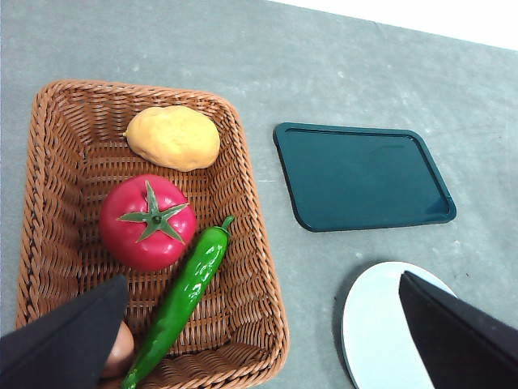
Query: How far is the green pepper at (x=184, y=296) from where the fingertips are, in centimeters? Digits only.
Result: 21.6
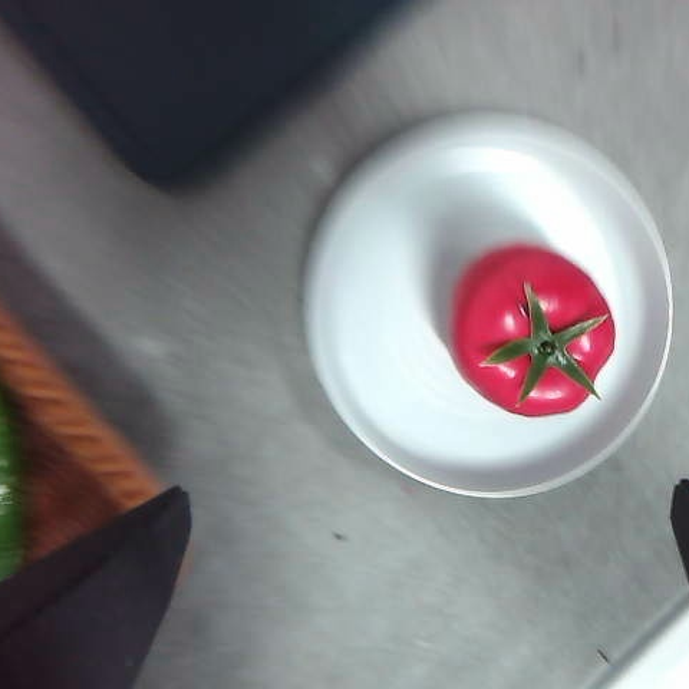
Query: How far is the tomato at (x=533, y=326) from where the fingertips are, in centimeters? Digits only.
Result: 16.7
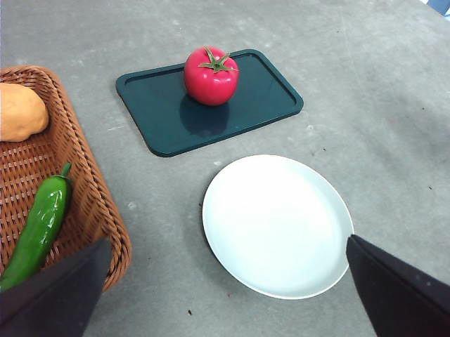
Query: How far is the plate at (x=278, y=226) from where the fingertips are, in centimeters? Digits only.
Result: 27.8
